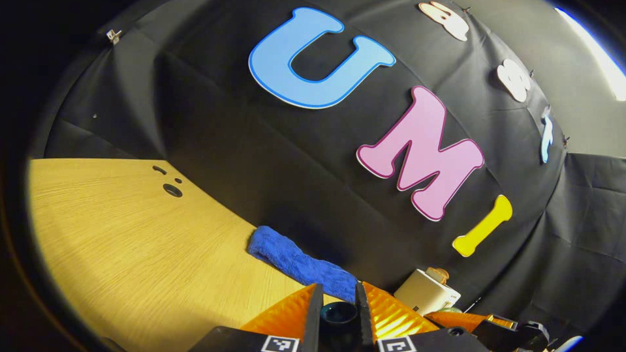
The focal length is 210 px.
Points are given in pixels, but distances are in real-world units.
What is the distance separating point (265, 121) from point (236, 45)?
0.947 ft

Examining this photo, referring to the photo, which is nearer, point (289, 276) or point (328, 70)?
point (289, 276)

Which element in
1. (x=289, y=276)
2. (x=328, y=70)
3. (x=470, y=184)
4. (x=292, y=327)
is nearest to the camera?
(x=292, y=327)

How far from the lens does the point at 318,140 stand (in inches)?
20.62

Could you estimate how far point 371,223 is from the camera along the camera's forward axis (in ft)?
1.858

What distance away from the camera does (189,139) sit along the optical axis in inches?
20.74

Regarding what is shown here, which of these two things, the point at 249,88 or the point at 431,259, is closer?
the point at 249,88

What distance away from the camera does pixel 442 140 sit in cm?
52.3

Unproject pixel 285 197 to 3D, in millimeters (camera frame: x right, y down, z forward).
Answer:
(-74, 63, 557)

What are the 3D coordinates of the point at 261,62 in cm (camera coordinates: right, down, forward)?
(-14.4, -32.7, 45.5)

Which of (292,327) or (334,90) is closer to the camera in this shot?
(292,327)

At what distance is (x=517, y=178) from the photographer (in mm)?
523

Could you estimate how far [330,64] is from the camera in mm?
478

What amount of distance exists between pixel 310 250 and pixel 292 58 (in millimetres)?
604

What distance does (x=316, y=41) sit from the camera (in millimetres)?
465

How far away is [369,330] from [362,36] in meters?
0.676

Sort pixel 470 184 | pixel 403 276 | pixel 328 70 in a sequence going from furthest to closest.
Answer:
1. pixel 403 276
2. pixel 470 184
3. pixel 328 70

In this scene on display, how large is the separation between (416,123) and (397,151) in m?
0.108

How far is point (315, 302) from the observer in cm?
10.4

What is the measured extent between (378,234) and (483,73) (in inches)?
30.39

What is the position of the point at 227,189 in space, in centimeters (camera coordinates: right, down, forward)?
(-24.2, 3.8, 56.0)

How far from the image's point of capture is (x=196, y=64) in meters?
0.462

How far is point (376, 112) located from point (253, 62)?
35.8cm
